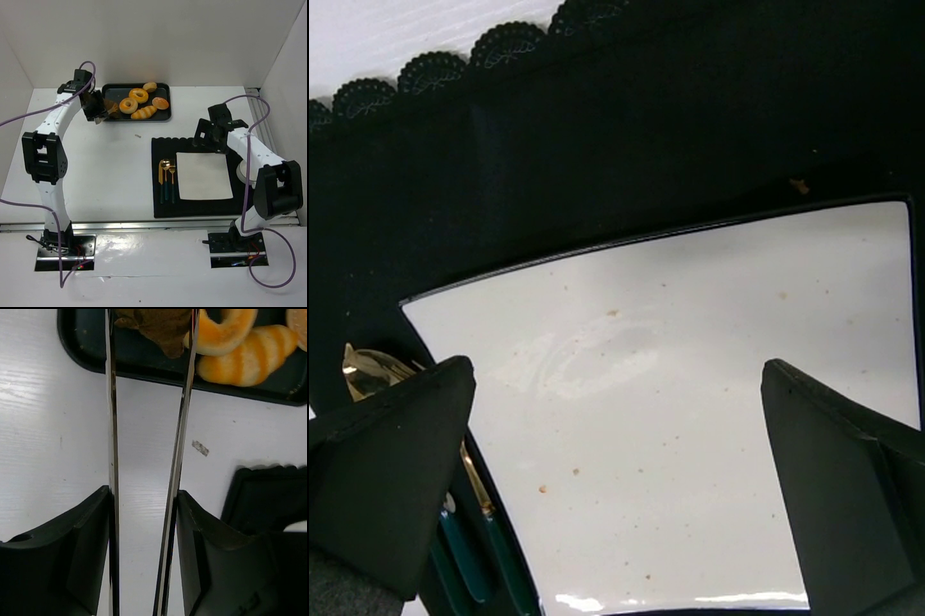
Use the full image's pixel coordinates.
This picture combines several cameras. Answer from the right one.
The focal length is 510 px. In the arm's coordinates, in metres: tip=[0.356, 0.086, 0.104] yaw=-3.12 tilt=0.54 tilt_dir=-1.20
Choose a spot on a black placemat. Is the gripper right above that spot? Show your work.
Black placemat: at (600, 143)
Spot straight below the gripper: (656, 291)
Error right in the image ≈ -0.026 m
Error up in the image ≈ 0.060 m
Image right, in the arm's axes = (cos(yaw), sin(yaw)) = (cos(-3.12), sin(-3.12)) = (-1.000, -0.022)
Image up, in the arm's axes = (-sin(yaw), cos(yaw)) = (0.022, -1.000)
Move = error right × image right + error up × image up = -0.026 × (-1.000, -0.022) + 0.060 × (0.022, -1.000) = (0.027, -0.059) m
Target = tip + move = (0.356, 0.086) + (0.027, -0.059) = (0.383, 0.027) m
Length of the move = √(0.027² + (-0.059)²) = 0.065 m
Lined up (within 0.02 m)? 0.065 ≥ 0.02, so no
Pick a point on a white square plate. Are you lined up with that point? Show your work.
White square plate: at (726, 322)
Spot straight below the gripper: (656, 291)
Error right in the image ≈ 0.031 m
Error up in the image ≈ -0.013 m
Image right, in the arm's axes = (cos(yaw), sin(yaw)) = (cos(-3.12), sin(-3.12)) = (-1.000, -0.022)
Image up, in the arm's axes = (-sin(yaw), cos(yaw)) = (0.022, -1.000)
Move = error right × image right + error up × image up = 0.031 × (-1.000, -0.022) + (-0.013) × (0.022, -1.000) = (-0.031, 0.012) m
Target = tip + move = (0.356, 0.086) + (-0.031, 0.012) = (0.325, 0.098) m
Length of the move = √((-0.031)² + 0.012²) = 0.033 m
Lined up (within 0.02 m)? 0.033 ≥ 0.02, so no
